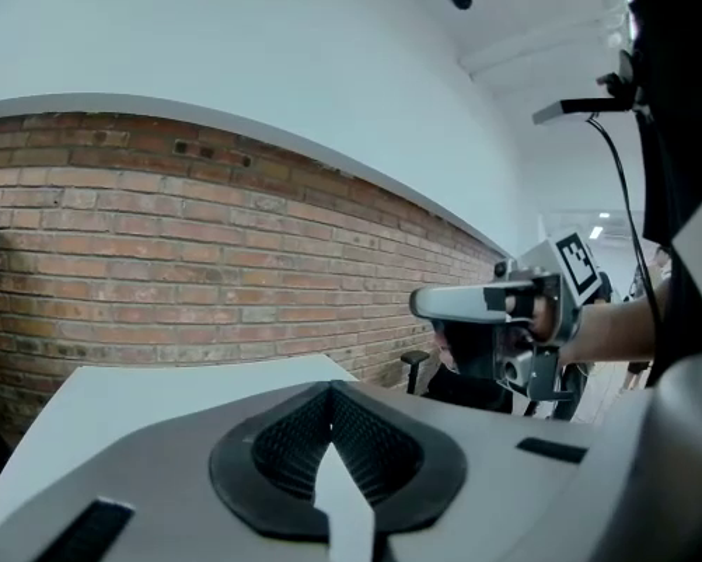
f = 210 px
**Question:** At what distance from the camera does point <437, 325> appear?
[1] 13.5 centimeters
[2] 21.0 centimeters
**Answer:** 2

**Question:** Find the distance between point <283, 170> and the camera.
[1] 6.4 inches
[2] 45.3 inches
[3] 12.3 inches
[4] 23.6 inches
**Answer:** 4

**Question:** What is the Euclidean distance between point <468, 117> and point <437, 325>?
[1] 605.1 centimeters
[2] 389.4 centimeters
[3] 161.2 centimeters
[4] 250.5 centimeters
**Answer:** 3

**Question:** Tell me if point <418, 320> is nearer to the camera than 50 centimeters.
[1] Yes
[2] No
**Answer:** 2

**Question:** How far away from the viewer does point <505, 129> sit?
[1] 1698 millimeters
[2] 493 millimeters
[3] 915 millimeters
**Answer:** 1

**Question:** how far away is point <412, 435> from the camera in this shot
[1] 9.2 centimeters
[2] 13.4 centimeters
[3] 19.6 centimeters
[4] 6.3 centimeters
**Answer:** 4

